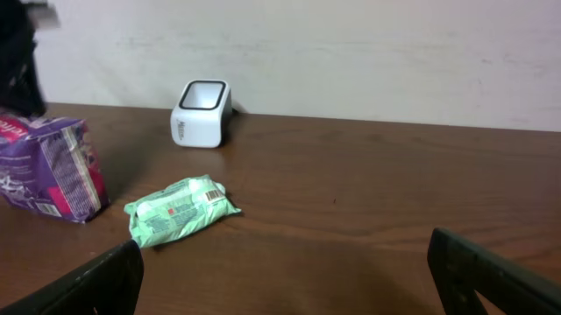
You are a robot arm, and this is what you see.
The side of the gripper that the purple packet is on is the left.
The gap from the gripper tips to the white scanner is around 16.2 in.
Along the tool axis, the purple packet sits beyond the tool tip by 7.5 in.
